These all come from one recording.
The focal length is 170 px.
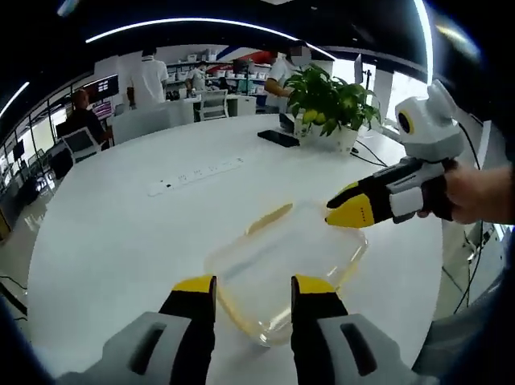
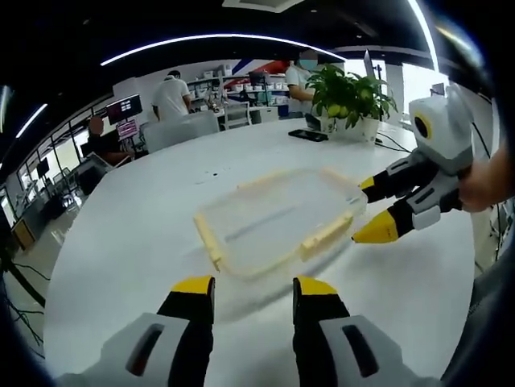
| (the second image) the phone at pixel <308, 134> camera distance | 24.9 inches. |
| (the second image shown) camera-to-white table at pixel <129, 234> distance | 9.9 inches. |
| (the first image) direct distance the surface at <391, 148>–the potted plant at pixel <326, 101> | 30.4 inches. |
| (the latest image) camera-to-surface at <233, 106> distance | 103.9 inches. |
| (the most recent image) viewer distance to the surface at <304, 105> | 50.3 inches. |
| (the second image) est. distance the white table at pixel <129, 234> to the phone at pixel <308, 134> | 26.7 inches. |
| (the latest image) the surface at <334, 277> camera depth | 6.3 inches. |
